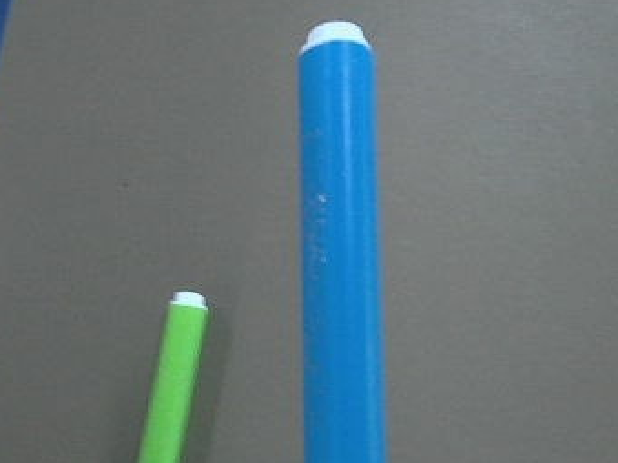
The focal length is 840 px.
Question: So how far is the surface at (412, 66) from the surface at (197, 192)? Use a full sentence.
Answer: From the surface at (412, 66) to the surface at (197, 192) it is 114mm.

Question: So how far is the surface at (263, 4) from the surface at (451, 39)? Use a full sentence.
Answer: From the surface at (263, 4) to the surface at (451, 39) it is 89mm.

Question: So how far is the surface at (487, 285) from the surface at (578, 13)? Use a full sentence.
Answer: From the surface at (487, 285) to the surface at (578, 13) it is 136mm.

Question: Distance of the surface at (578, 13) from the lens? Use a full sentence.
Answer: The distance from the camera to the surface at (578, 13) comes out to 393mm.

